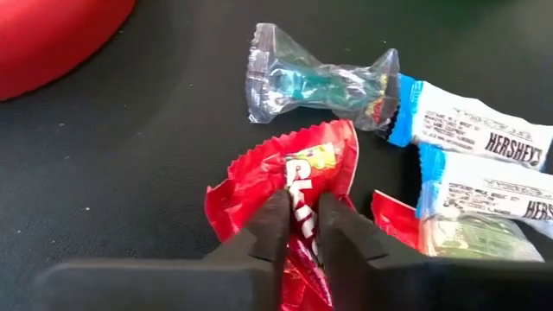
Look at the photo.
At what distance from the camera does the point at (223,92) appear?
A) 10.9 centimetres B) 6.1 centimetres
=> A)
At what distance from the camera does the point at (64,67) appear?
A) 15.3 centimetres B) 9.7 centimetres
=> B)
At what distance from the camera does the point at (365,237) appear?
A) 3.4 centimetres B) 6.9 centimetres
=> B)
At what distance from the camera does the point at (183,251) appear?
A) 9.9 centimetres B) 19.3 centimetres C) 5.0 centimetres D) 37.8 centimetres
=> A)
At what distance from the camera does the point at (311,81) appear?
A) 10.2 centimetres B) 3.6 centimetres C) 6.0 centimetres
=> A)
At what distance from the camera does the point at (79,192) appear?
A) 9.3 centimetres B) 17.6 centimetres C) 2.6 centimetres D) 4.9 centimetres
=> A)
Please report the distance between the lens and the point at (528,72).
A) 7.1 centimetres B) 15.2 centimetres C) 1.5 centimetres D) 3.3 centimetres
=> B)
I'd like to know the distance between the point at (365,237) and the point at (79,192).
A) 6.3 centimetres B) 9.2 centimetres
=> B)
